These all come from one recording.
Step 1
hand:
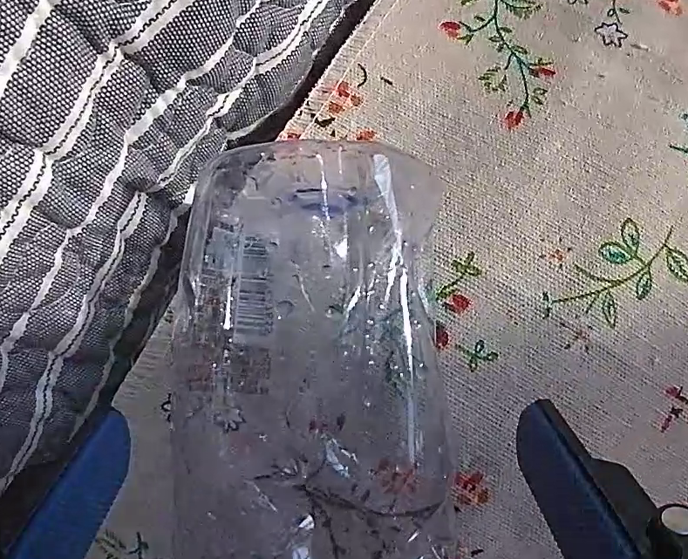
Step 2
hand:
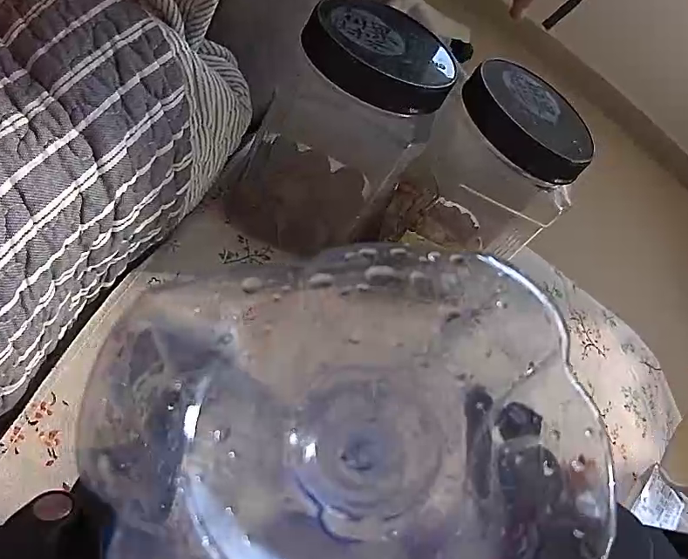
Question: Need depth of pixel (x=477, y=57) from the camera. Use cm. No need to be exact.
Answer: 132

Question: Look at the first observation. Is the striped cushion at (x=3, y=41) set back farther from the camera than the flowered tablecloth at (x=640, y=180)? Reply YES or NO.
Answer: NO

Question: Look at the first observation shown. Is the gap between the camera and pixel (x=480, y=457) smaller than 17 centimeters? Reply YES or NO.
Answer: YES

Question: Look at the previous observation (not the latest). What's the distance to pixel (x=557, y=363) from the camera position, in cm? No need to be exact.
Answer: 13

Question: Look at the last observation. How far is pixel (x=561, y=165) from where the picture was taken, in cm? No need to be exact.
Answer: 29

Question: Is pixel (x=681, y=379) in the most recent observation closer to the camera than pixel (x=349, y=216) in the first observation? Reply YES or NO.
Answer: NO

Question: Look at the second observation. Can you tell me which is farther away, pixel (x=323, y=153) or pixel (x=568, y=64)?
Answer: pixel (x=568, y=64)

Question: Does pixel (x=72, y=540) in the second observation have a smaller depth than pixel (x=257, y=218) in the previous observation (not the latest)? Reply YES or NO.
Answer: YES

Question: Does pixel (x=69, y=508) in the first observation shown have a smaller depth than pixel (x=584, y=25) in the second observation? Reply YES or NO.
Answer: YES

